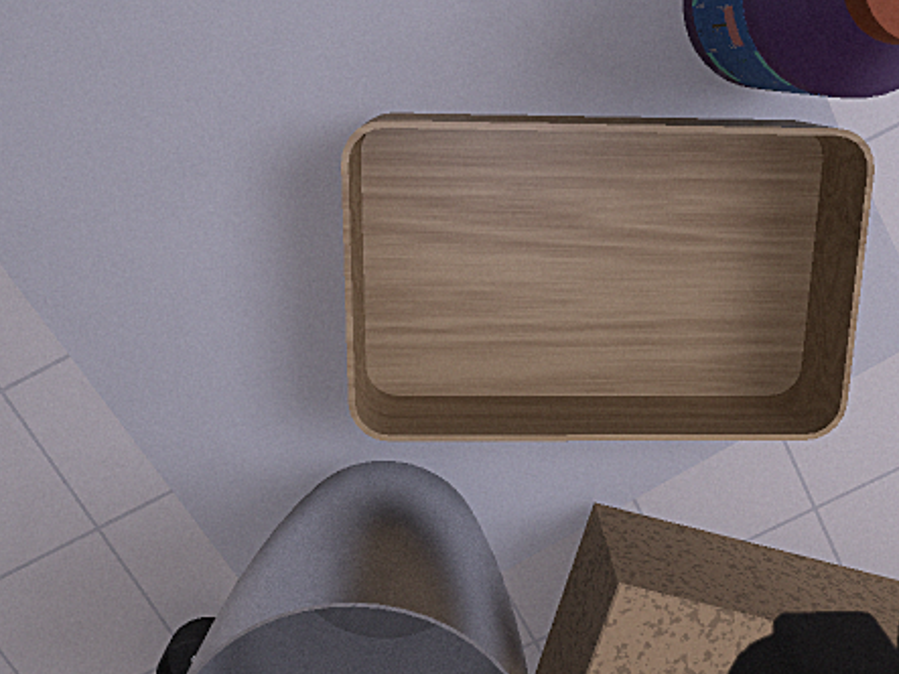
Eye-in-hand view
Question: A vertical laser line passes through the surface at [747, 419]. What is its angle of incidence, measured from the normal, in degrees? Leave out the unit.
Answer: 90

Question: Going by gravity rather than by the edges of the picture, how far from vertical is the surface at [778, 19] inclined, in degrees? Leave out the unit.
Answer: 31

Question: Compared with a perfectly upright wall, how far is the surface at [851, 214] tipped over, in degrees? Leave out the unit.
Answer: 0

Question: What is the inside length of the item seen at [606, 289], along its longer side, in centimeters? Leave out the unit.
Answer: 15.6

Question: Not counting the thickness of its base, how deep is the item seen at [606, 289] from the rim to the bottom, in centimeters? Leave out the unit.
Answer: 4.1

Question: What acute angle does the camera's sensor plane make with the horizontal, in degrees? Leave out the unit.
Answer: 15

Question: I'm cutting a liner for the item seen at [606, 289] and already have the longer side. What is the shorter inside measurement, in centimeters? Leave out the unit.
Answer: 9.6

